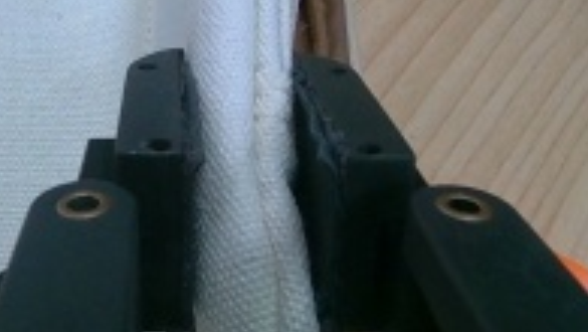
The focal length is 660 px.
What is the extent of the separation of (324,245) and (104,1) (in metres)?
0.129

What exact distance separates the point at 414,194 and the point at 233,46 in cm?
4.2

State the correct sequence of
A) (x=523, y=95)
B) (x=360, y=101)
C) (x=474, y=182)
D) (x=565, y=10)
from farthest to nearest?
1. (x=565, y=10)
2. (x=523, y=95)
3. (x=474, y=182)
4. (x=360, y=101)

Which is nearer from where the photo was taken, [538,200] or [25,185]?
[25,185]

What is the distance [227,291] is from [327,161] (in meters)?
0.022

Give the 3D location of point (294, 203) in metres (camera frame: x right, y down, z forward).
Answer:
(0.000, 0.005, 0.097)

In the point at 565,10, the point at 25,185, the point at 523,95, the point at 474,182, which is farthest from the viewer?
the point at 565,10

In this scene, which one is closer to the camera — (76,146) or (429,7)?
(76,146)

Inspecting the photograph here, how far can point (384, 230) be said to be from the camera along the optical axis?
8.6 cm

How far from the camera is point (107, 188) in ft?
0.252

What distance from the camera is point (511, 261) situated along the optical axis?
0.231 ft

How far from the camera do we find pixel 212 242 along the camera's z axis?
0.093 metres

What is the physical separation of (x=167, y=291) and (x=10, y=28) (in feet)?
0.418

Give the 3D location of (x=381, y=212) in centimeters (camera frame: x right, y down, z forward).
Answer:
(1.0, 0.6, 8.5)

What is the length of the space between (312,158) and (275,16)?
31 mm

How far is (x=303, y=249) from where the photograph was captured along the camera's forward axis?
0.095 meters

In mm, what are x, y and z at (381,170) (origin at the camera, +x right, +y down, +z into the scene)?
(10, 0, 83)

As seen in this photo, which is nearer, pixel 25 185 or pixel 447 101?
pixel 25 185

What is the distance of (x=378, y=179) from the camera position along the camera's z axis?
8.3 cm

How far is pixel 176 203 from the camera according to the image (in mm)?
82

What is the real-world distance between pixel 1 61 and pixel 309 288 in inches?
4.93

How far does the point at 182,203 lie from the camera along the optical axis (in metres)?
0.082

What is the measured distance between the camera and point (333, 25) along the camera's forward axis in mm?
220
